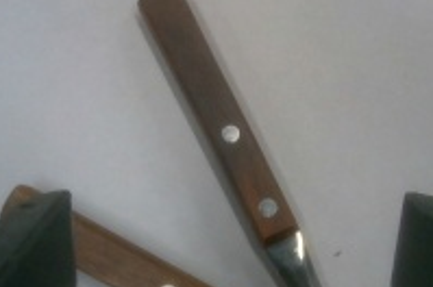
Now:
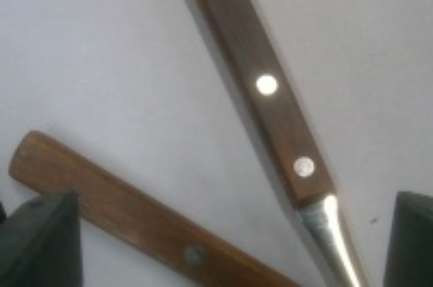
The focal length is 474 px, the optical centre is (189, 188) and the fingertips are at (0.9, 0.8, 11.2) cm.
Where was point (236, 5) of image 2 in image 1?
[200, 61]
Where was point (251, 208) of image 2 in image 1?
[222, 247]
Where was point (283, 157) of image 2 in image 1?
[248, 199]
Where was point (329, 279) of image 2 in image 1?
out of view
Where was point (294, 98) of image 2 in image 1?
[257, 145]
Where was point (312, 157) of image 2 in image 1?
[275, 199]
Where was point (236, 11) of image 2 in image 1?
[200, 67]
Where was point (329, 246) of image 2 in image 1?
[295, 281]
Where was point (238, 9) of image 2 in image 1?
[202, 65]
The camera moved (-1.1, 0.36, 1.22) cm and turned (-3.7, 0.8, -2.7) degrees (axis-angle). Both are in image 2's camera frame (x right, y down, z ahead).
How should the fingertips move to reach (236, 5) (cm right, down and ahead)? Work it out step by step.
Match in image 1: (200, 61)
Lens distortion: small
With the camera's turn undone = (200, 61) rotated by (3.7, -0.8, 2.7) degrees = (200, 28)
Parallax in x = 200 - 236 = -36 px
Pixels from centre = 200 - 189 = 11 px
Depth = (focal length * move right - pixels from centre * move ahead) / parallax = (474 * (-1.1) - 11 * 1.22) / (-36) = (-521.4 - 13.42) / (-36) = -534.82 / (-36) = 14.9 cm
Right of the camera = (x - centre x) * depth / focal length = (236 - 189) * 14.9 / 474 = 1.5 cm
Down from the camera = (y - centre y) * depth / focal length = (5 - 188) * 14.9 / 474 = -5.8 cm
Offset = (right, down, depth) - fingertips = (1.5, -5.8, 14.9) - (0.9, 0.8, 11.2) = (0.6, -6.6, 3.7) cm
If I closed now, would that point be between the fingertips? no
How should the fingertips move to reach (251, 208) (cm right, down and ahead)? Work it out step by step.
Match in image 1: (222, 247)
Lens distortion: small
With the camera's turn undone = (222, 247) rotated by (3.7, -0.8, 2.7) degrees = (213, 217)
Parallax in x = 213 - 251 = -38 px
Pixels from centre = 213 - 189 = 24 px
Depth = (focal length * move right - pixels from centre * move ahead) / parallax = (474 * (-1.1) - 24 * 1.22) / (-38) = (-521.4 - 29.28) / (-38) = -550.68 / (-38) = 14.5 cm
Right of the camera = (x - centre x) * depth / focal length = (251 - 189) * 14.5 / 474 = 1.9 cm
Down from the camera = (y - centre y) * depth / focal length = (208 - 188) * 14.5 / 474 = 0.6 cm
Offset = (right, down, depth) - fingertips = (1.9, 0.6, 14.5) - (0.9, 0.8, 11.2) = (1.0, -0.2, 3.3) cm
If I closed now, would that point be between the fingertips? no
